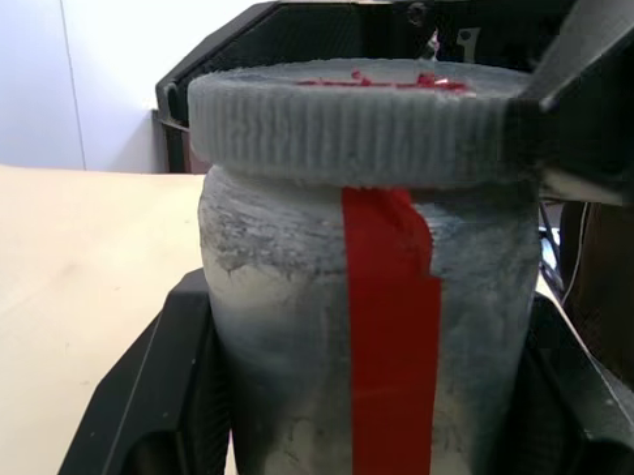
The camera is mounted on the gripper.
1. Between point (222, 418) and point (311, 38), what's the distance? Measure in inches. No need to be exact. Reply in plain English.
As the crow flies, point (222, 418) to point (311, 38) is 3 inches.
2. Between point (440, 422) and point (334, 239), what's the distance? Measure in inches. No need to be exact. Reply in plain English.
As the crow flies, point (440, 422) to point (334, 239) is 1 inch.
3. Is point (334, 239) less than 1 inch from the camera?
No.
4. Between point (505, 285) and point (311, 38), which is nearer the lens? Reply in plain English.
Point (311, 38) and point (505, 285) differ in depth, and the closer of them is point (505, 285).
